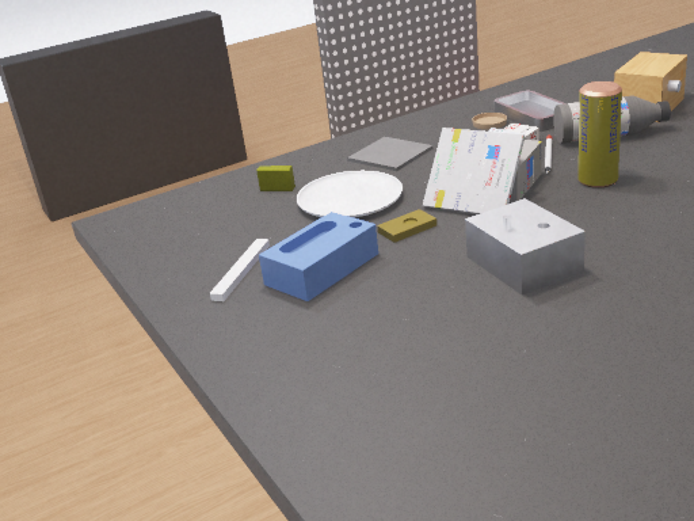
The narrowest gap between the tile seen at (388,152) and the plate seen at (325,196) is 3.6 centimetres.
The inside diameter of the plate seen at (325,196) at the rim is 14.5 centimetres.
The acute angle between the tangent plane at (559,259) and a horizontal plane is 90°.
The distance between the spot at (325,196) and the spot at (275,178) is 8.6 centimetres.
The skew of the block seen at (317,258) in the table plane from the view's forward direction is 45°.
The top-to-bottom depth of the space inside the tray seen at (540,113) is 1.6 centimetres.
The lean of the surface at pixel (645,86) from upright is 0°.
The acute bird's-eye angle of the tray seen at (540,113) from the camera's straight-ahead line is 22°.
